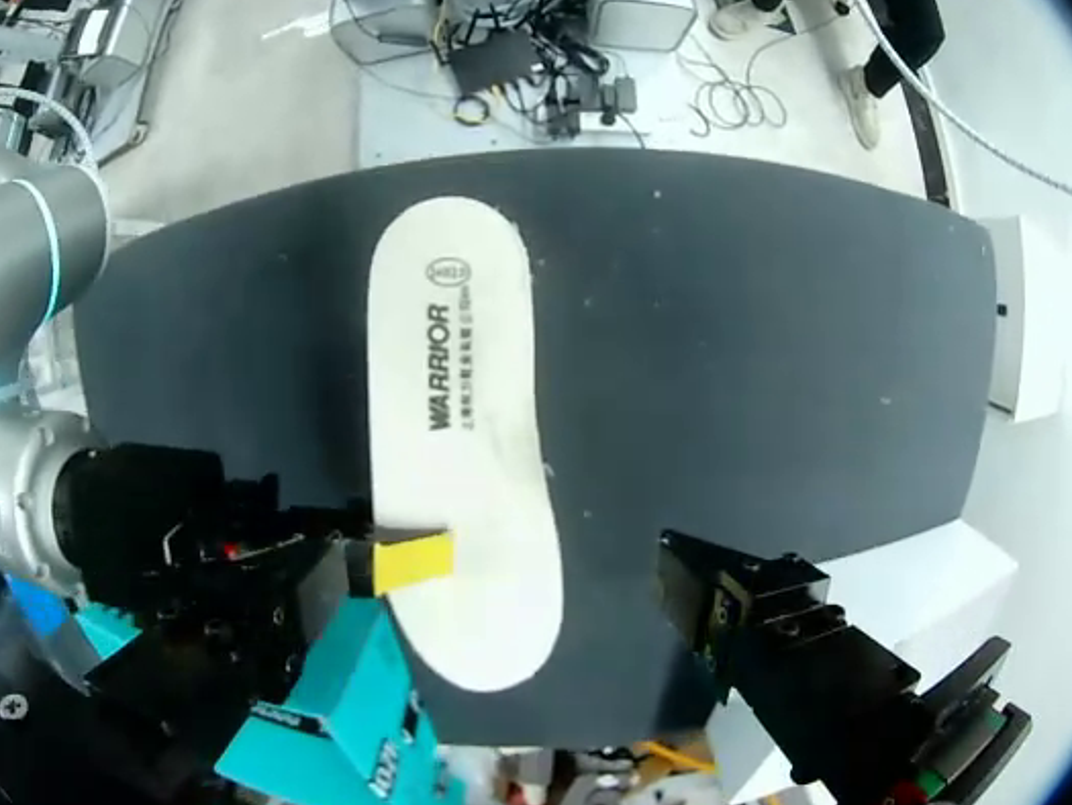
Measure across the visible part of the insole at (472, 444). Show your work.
True span: about 6.9 cm
Opposite edges: (372, 455), (538, 437)
Span in pixels = sqrt((538 - 372)^2 + (455 - 437)^2) = 167 px
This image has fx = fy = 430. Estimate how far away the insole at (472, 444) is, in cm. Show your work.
Depth = focal length * true span / span in pixels = 430 * 6.9 / 167 = 17.8 cm
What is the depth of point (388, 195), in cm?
29.8
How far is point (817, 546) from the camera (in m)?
0.335
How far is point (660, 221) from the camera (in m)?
0.287
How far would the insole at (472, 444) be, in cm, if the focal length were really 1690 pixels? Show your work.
Depth = focal length * true span / span in pixels = 1690 * 6.9 / 167 = 69.8 cm
